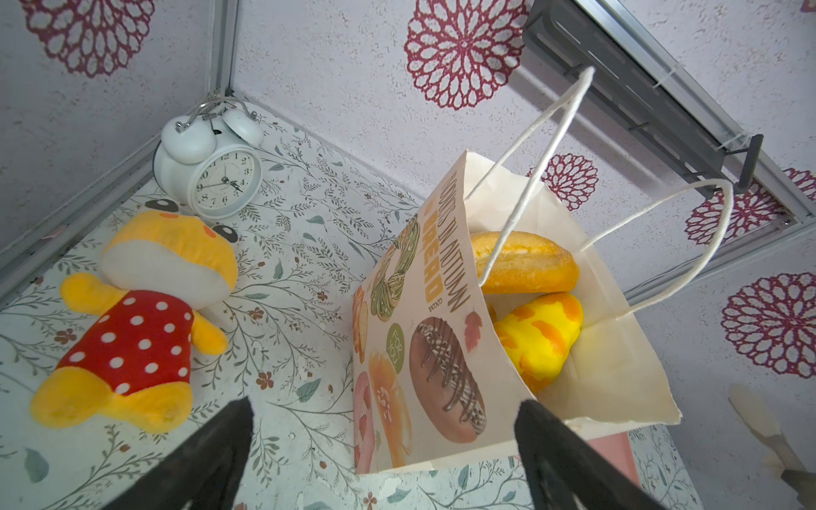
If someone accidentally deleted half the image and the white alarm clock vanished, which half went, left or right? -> left
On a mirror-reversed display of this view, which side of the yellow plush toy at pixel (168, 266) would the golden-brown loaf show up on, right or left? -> left
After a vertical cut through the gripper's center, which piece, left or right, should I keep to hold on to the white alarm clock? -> left
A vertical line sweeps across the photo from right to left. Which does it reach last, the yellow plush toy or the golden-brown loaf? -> the yellow plush toy
